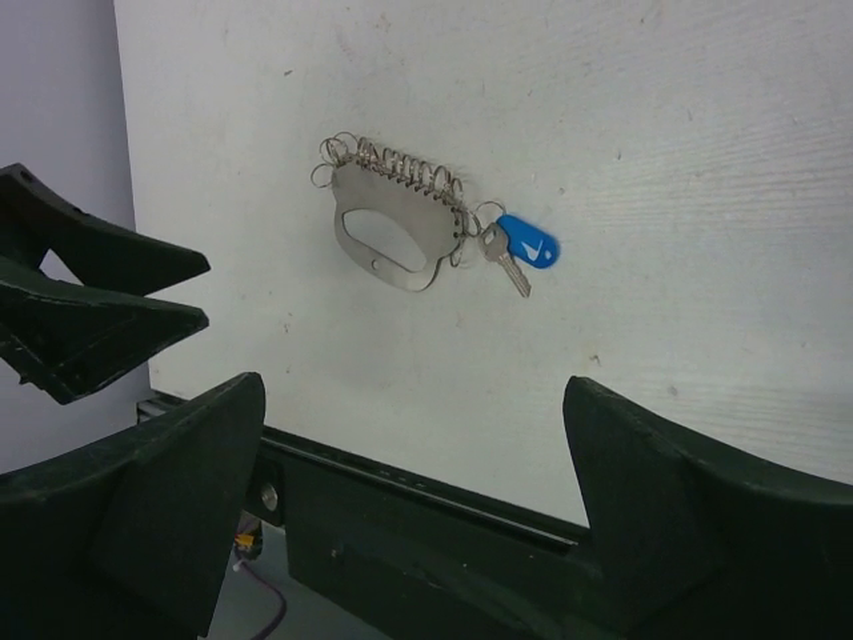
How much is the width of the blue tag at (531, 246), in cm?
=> 2.2 cm
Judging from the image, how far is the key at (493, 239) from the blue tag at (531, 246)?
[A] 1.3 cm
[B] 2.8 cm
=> B
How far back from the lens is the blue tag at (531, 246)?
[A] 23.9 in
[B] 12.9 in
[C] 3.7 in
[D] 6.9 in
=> B
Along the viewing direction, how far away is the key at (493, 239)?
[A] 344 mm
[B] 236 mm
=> A
